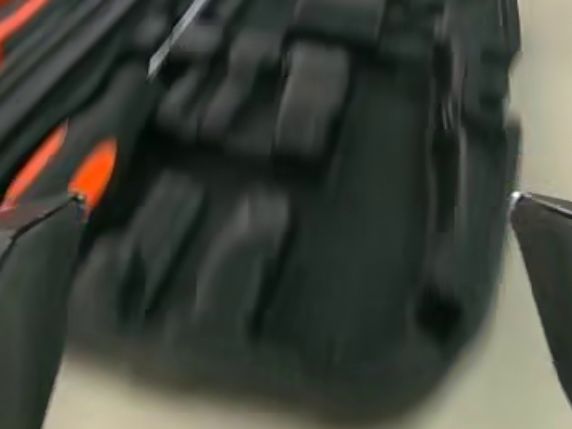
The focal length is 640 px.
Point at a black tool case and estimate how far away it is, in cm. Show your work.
Pixel: (292, 241)
Edges: (20, 81), (510, 189)
Size in the image = √((510 − 20)² + (189 − 81)²) = 502 px
True size ≈ 15.0 cm
Distance = focal length × true size / size in the image = 640 × 15.0 / 502 = 19.1 cm
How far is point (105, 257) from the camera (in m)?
0.157
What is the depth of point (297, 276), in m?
0.172
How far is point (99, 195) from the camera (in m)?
0.175
